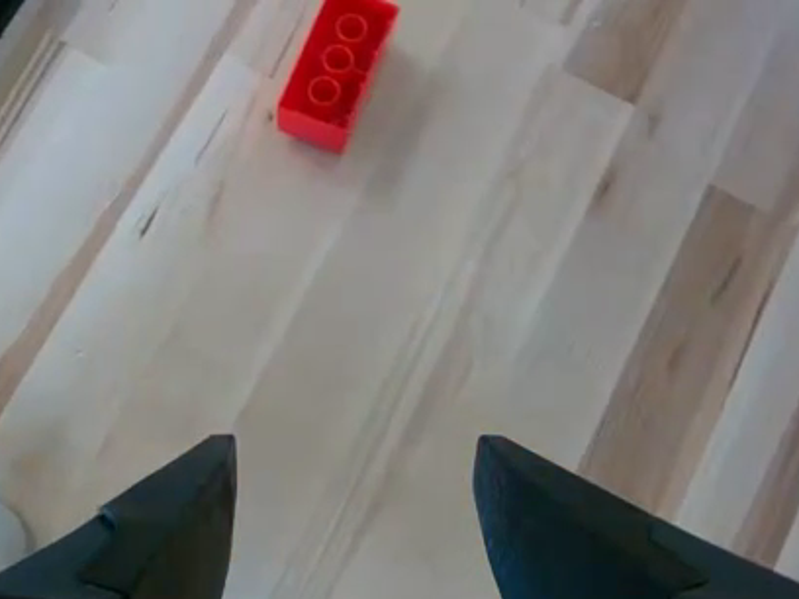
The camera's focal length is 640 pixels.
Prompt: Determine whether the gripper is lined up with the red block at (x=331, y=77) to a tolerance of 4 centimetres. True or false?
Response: false

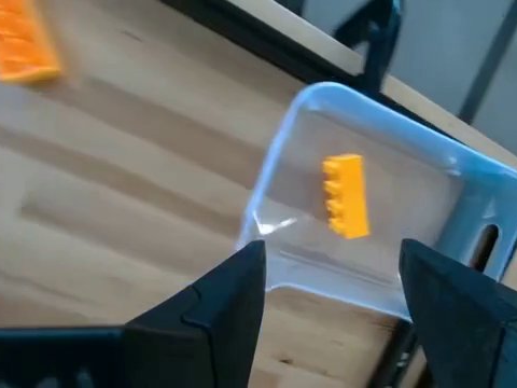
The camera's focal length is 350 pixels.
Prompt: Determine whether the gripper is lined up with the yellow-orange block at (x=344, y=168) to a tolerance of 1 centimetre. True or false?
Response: false

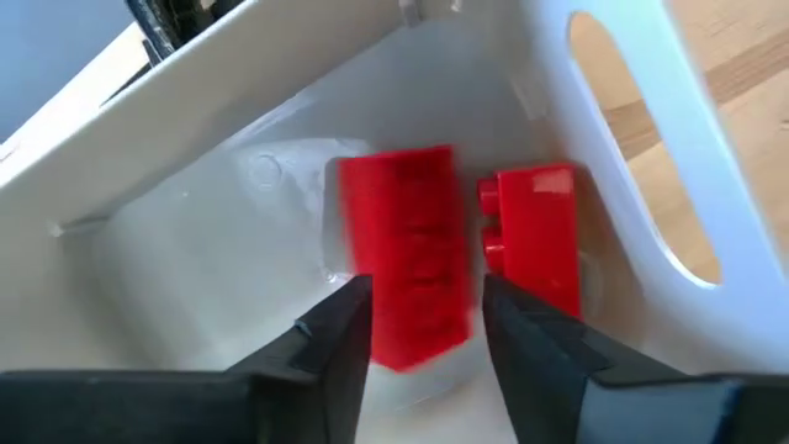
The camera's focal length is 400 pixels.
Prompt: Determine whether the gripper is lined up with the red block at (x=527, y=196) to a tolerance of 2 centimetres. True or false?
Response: false

